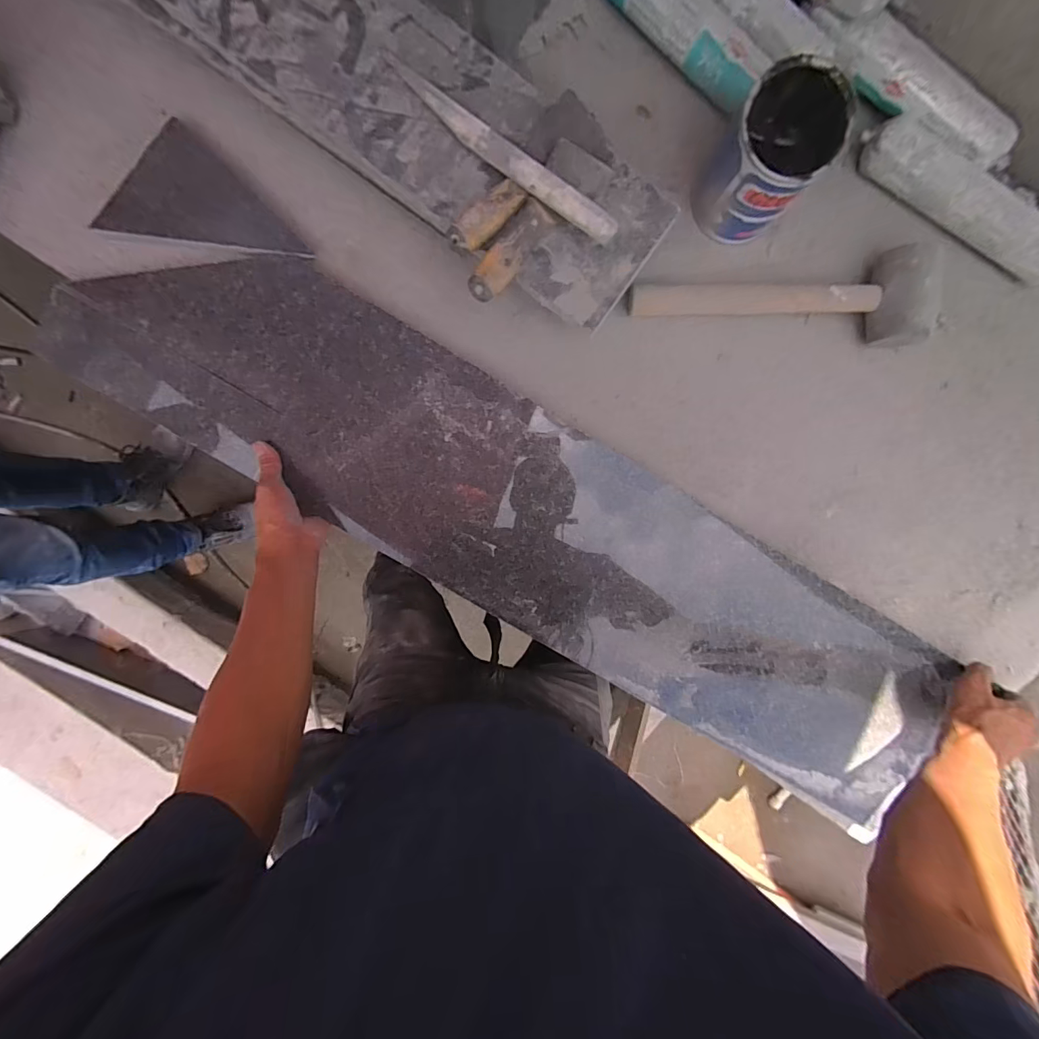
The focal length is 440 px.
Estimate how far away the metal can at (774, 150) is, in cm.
45.2
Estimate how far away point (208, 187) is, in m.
0.507
